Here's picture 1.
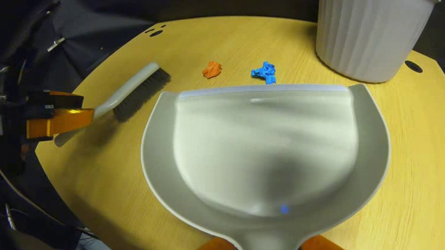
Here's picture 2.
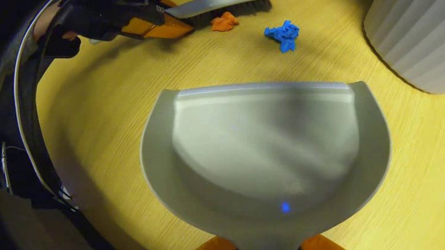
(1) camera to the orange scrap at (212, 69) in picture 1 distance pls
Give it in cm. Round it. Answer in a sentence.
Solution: Looking through the camera, the orange scrap at (212, 69) in picture 1 is about 27 centimeters away.
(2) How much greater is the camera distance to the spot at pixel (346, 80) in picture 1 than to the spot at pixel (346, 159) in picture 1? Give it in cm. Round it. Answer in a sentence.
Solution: Relative to the spot at pixel (346, 159) in picture 1, the spot at pixel (346, 80) in picture 1 is further back by 8 centimeters.
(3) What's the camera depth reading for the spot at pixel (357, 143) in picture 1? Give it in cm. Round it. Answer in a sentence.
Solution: The spot at pixel (357, 143) in picture 1 sits 14 centimeters from the camera.
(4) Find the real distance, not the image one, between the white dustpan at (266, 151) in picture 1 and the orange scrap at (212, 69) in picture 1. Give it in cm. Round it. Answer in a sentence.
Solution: The direct distance between the white dustpan at (266, 151) in picture 1 and the orange scrap at (212, 69) in picture 1 works out to 18 centimeters.
